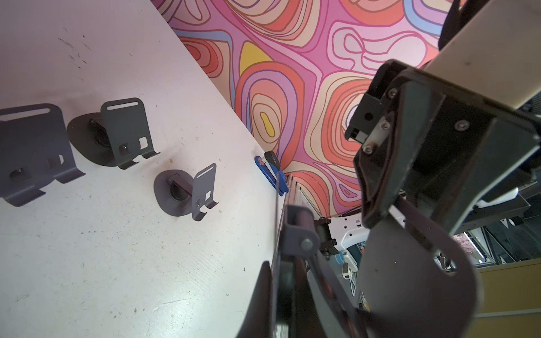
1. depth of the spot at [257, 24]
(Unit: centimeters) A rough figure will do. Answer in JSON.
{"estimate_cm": 54}
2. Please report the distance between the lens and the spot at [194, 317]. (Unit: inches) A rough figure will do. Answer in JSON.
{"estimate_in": 11}
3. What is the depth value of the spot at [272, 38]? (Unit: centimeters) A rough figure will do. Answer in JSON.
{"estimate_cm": 55}
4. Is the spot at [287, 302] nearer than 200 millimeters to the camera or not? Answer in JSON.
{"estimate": true}
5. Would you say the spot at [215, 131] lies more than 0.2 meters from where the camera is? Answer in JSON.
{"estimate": true}
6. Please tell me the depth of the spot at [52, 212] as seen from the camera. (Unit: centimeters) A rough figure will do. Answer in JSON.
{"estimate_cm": 21}
